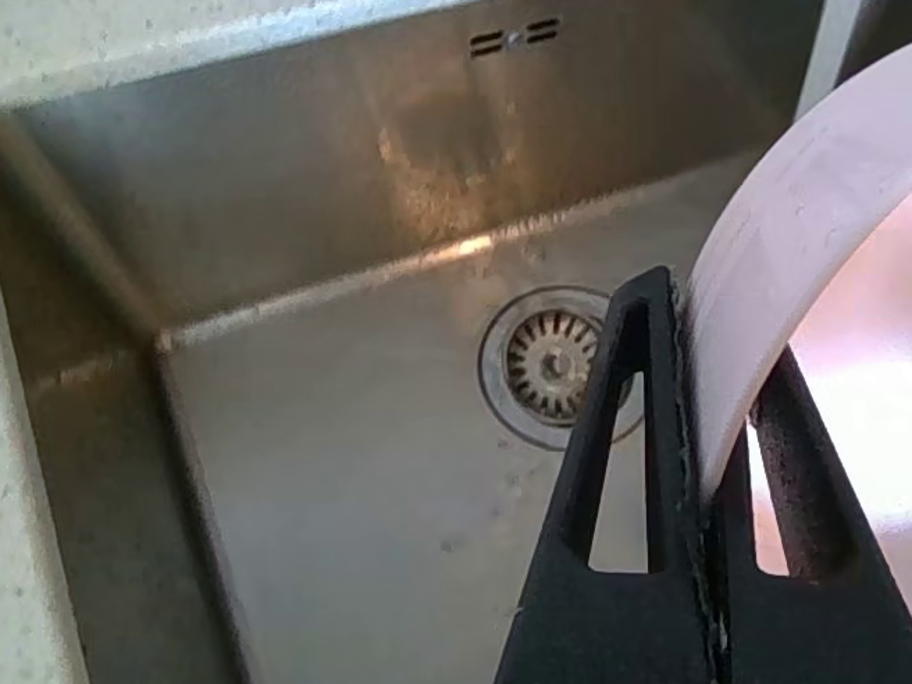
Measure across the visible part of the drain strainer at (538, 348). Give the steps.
Real span ≈ 10.6 cm
Edges: (517, 434), (555, 286)
Span in the image = √((555 - 517)² + (434 - 286)²) = 153 px
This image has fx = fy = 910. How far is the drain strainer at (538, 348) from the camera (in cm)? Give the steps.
Distance = focal length × real span / span in the image = 910 × 10.6 / 153 = 63.0 cm
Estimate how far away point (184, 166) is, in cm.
44.2
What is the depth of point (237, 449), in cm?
53.9
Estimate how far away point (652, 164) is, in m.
0.635
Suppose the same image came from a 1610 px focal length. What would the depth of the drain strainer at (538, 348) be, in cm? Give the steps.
Distance = focal length × real span / span in the image = 1610 × 10.6 / 153 = 111.5 cm
